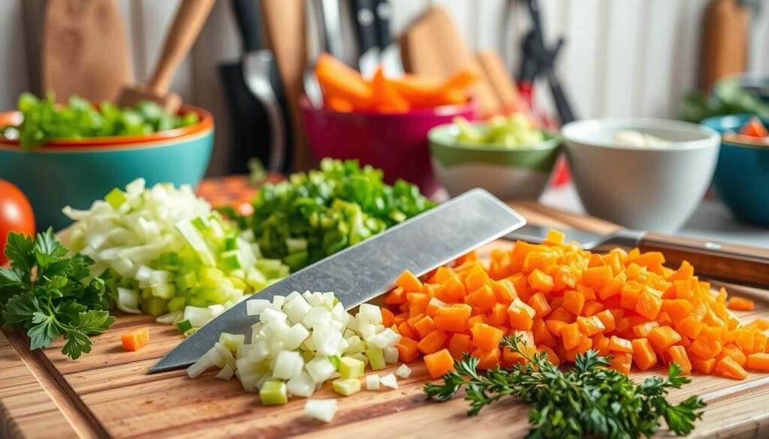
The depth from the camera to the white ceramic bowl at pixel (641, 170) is 1.023 m.
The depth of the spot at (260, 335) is 0.782 m.
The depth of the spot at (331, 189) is 0.946 m.
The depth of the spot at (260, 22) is 1.189 m.
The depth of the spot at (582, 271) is 0.820 m.
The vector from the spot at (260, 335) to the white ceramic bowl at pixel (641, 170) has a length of 0.383 m.
